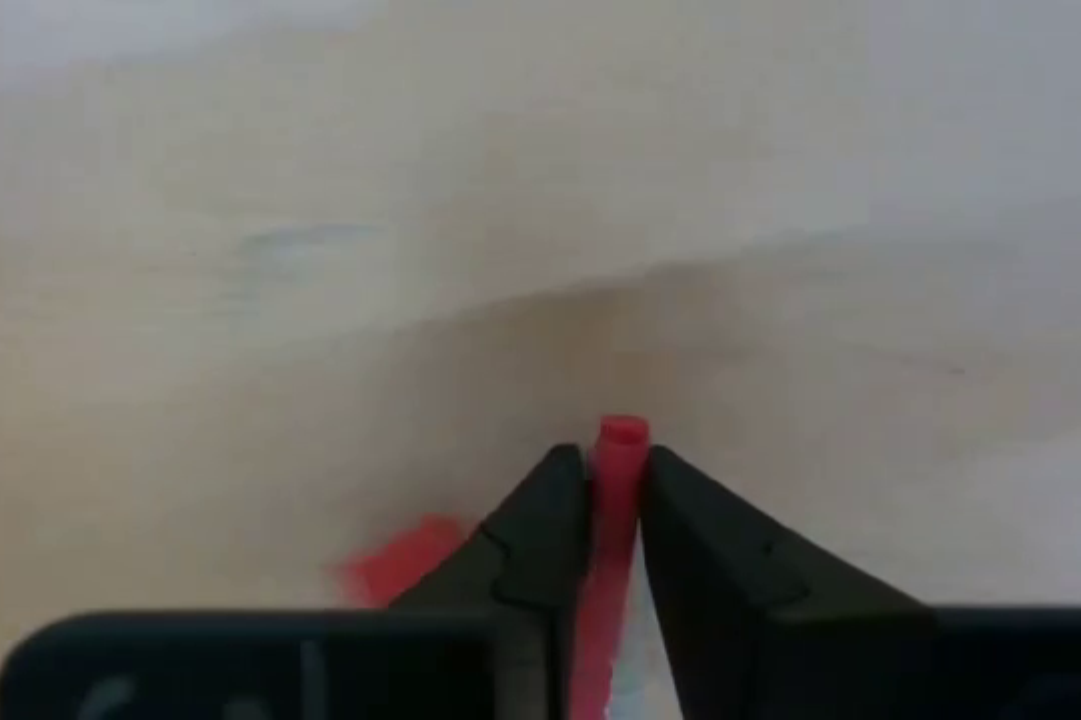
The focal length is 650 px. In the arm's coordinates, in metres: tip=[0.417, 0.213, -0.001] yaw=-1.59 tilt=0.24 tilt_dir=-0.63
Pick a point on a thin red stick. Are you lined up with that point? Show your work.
Thin red stick: pixel (623, 435)
Going straight down, the gripper lands at: (613, 478)
Error right in the picture ≈ 0.000 m
Error up in the picture ≈ 0.009 m
Picture right, in the arm's axes = (cos(yaw), sin(yaw)) = (cos(-1.59), sin(-1.59)) = (-0.019, -1.000)
Picture up, in the arm's axes = (-sin(yaw), cos(yaw)) = (1.000, -0.019)
Move = error right · picture right + error up · picture up = 0.000 · (-0.019, -1.000) + 0.009 · (1.000, -0.019) = (0.009, 0.000) m
Target = tip + move = (0.417, 0.213) + (0.009, 0.000) = (0.426, 0.213) m
Distance to move = √(0.009² + 0.000²) = 0.009 m
Lined up (within 0.02 m)? 0.009 < 0.02, so yes
